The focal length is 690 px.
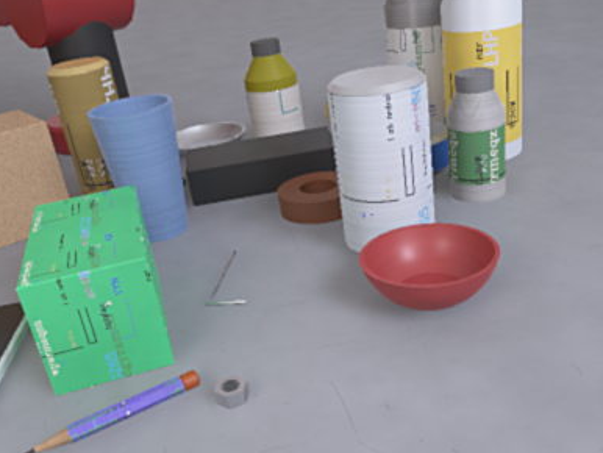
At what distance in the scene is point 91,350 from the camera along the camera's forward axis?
1.259ft

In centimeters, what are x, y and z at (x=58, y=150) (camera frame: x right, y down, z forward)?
(-29.3, -9.1, 84.5)

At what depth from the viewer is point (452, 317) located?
1.327ft

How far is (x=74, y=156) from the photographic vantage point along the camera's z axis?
620 millimetres

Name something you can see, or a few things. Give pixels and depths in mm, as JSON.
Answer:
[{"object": "nut", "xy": [231, 392], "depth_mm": 354}, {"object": "bottle", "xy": [272, 91], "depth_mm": 704}, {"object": "bowl", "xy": [430, 264], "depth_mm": 453}]

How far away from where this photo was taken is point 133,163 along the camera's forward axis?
0.533m

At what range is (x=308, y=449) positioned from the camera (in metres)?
0.320

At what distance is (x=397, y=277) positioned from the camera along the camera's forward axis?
1.462 ft

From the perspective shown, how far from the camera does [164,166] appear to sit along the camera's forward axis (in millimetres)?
544

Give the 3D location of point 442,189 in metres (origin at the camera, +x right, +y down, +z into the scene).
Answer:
(0.120, -0.031, 0.585)

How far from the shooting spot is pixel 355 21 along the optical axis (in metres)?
1.514

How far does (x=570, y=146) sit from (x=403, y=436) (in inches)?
16.35
